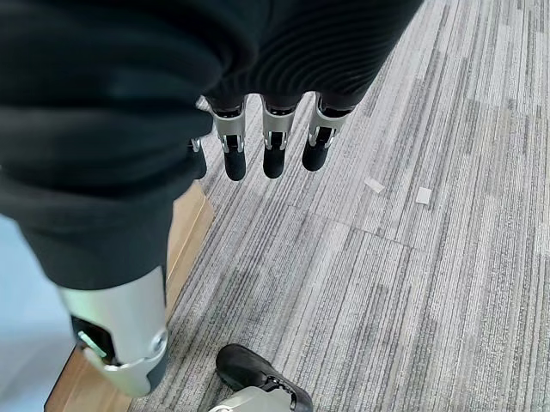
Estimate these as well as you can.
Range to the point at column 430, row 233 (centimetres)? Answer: It's about 58 cm away.
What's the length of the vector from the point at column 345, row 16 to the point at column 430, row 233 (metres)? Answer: My estimate is 0.62 m.
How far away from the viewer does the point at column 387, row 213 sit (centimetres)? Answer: Roughly 60 cm from the viewpoint.
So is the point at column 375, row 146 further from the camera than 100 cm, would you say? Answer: Nope
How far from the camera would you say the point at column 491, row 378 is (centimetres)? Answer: Maybe 49 cm.
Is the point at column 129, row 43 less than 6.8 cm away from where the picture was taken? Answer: Yep
